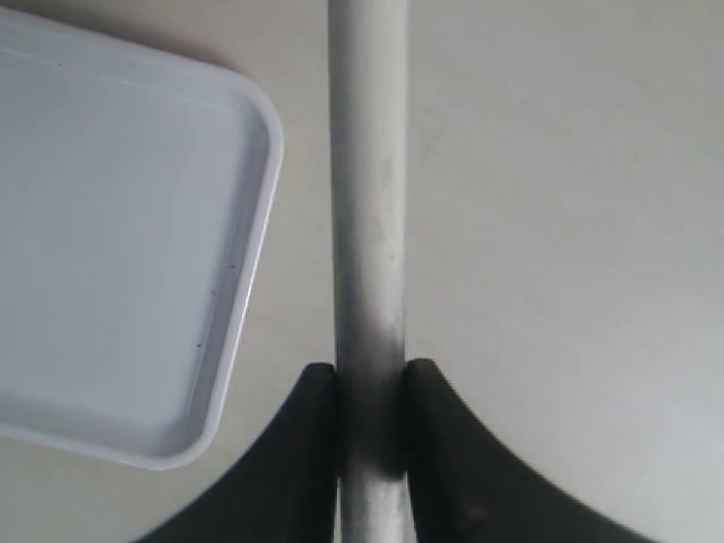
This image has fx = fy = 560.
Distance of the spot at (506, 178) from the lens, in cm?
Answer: 26.6 centimeters
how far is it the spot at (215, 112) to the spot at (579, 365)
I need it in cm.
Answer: 21.7 centimeters
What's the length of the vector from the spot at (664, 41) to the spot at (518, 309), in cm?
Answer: 14.0 centimeters
